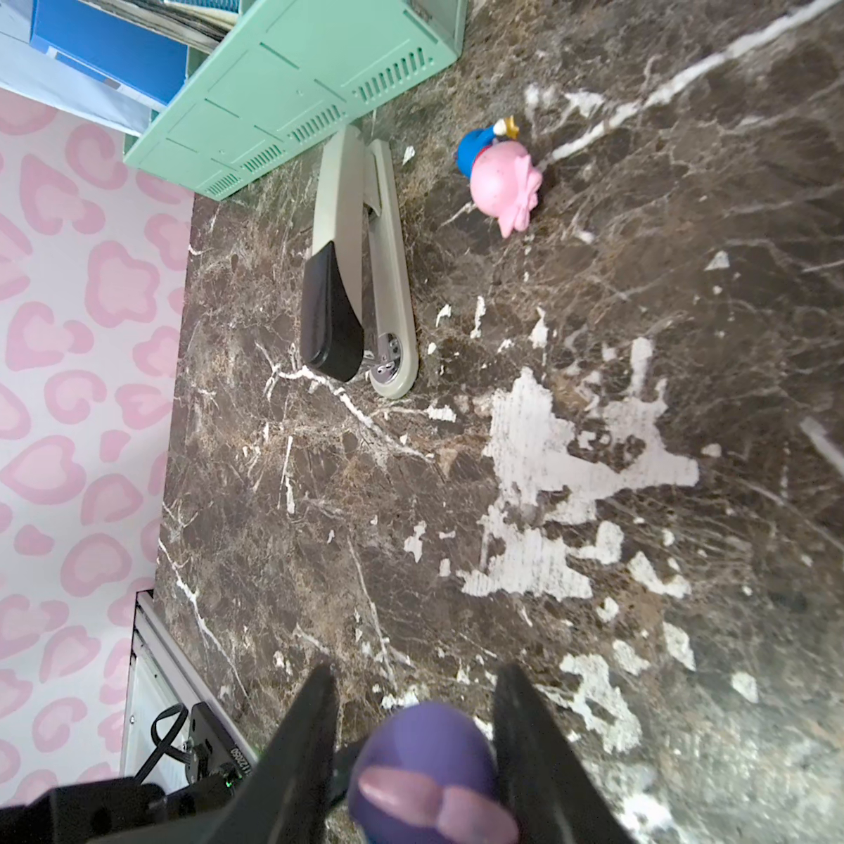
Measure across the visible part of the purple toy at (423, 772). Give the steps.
Real size ≈ 2.6 cm
Endpoints: (352, 772), (495, 772)
Size in the image = 495 - 352 = 143 px
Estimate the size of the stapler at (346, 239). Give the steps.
Real size ≈ 13.6 cm
Endpoints: (335, 135), (360, 368)
Size in the image = √((360 - 335)² + (368 - 135)²) = 234 px
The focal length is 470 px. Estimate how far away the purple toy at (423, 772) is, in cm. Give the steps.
Depth = focal length · real size / size in the image = 470 · 2.6 / 143 = 8.5 cm
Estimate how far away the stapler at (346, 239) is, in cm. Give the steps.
Depth = focal length · real size / size in the image = 470 · 13.6 / 234 = 27.3 cm
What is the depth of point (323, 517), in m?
0.327
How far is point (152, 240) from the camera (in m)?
0.561
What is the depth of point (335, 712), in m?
0.094
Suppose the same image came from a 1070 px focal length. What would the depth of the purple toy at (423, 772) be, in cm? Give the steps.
Depth = focal length · real size / size in the image = 1070 · 2.6 / 143 = 19.5 cm
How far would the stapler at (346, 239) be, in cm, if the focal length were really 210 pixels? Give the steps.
Depth = focal length · real size / size in the image = 210 · 13.6 / 234 = 12.2 cm
